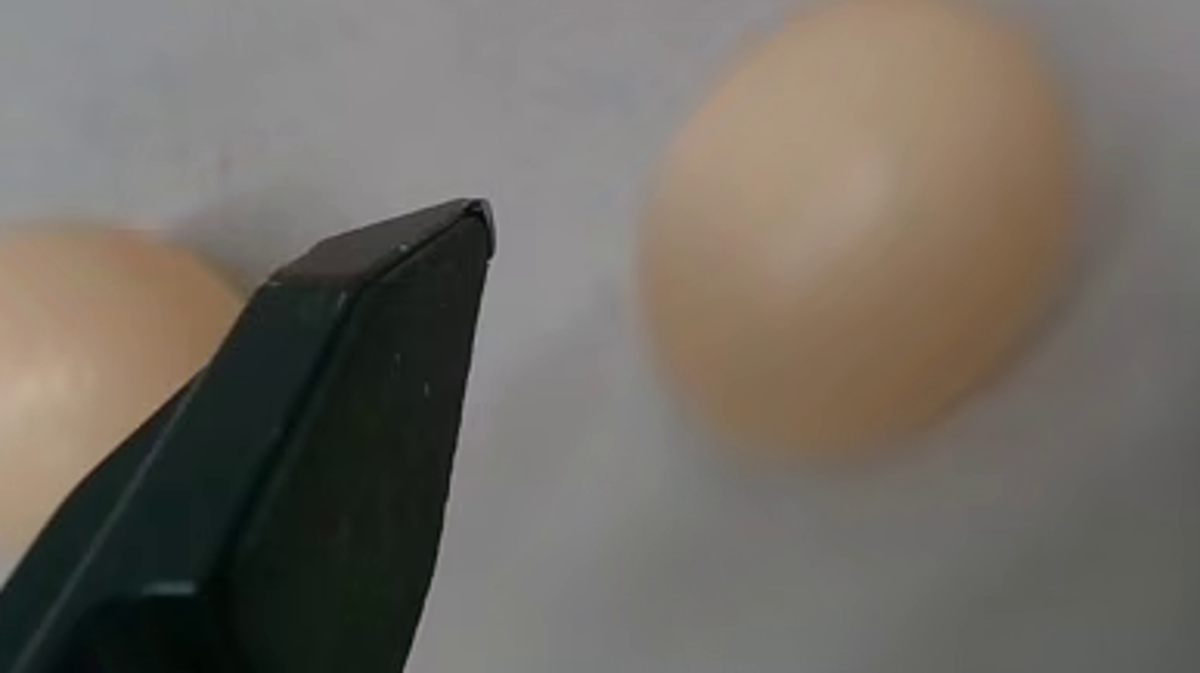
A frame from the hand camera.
<question>Any idea how wide the egg at pixel (857, 227) is? Don't use digits.</question>
<answer>Five centimetres</answer>
